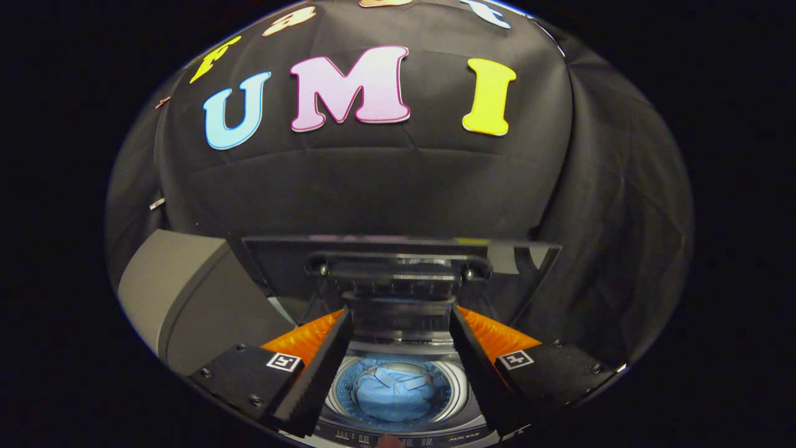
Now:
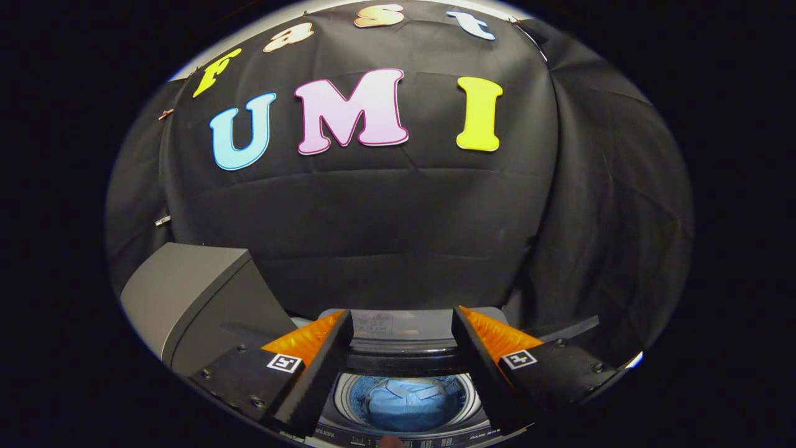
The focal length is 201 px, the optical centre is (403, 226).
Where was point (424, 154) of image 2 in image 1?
[426, 133]
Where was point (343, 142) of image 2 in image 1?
[339, 118]
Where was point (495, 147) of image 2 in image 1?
[503, 131]
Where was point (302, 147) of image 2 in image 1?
[295, 123]
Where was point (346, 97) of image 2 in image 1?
[344, 73]
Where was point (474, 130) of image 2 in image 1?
[482, 113]
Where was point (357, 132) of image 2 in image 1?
[354, 108]
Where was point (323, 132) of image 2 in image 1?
[317, 108]
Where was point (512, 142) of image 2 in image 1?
[521, 129]
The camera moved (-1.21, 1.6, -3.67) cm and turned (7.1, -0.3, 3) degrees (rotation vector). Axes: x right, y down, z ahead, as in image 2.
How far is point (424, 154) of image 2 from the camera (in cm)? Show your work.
Same point in image 1: (426, 133)
Lens distortion: too large to triangulate
Depth: about 57.7 cm
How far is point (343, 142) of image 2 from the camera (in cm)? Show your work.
Same point in image 1: (339, 118)
Lens distortion: too large to triangulate
Depth: about 54.4 cm
